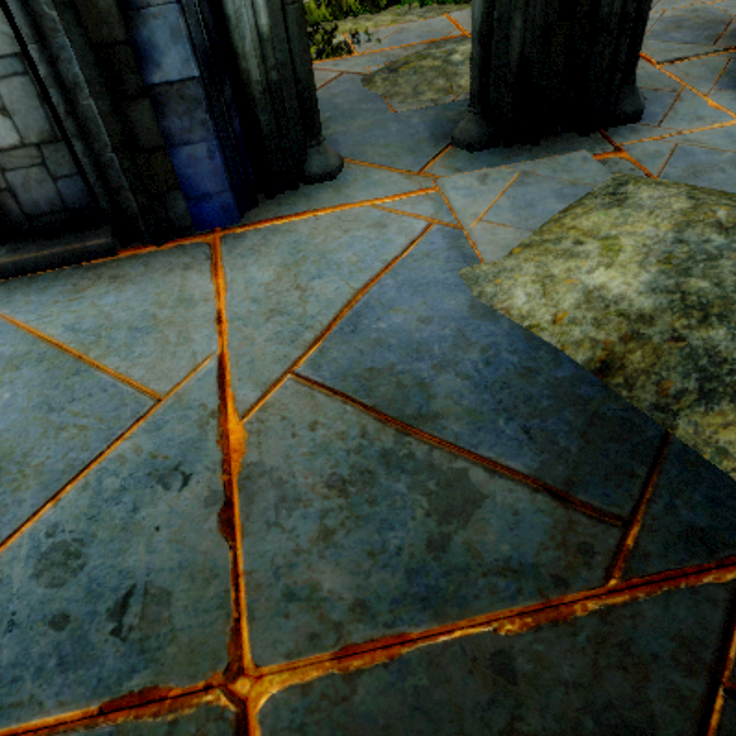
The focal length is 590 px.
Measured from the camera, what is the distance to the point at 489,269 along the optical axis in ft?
10.6

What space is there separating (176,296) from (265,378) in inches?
36.0

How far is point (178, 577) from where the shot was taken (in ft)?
6.98

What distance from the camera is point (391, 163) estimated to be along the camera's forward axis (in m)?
4.21

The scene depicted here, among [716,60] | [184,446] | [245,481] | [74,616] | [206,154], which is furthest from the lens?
[716,60]

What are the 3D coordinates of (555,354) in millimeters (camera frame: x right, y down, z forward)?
(861, -58, 2764)

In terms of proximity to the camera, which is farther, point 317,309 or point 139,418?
point 317,309

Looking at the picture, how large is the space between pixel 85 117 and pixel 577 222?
276 cm

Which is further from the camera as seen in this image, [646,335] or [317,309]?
[317,309]

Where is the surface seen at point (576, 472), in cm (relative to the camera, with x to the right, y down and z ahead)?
(80, 41, 230)

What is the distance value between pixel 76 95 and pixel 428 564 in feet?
9.74

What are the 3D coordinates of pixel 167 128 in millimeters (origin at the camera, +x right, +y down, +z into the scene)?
(-1135, -1342, 3361)

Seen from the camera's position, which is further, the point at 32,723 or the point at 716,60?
the point at 716,60

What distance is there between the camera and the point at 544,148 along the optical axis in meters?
4.14

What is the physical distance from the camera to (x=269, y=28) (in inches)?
134

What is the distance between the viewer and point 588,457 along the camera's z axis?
7.70ft

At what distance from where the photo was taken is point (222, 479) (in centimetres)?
242

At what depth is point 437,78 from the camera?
508cm

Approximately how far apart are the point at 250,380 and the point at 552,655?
5.66ft

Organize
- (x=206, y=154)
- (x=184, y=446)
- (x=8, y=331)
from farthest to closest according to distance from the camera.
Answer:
(x=206, y=154)
(x=8, y=331)
(x=184, y=446)

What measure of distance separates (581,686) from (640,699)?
165mm

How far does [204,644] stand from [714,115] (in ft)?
15.2

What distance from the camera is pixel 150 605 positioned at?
2058 mm
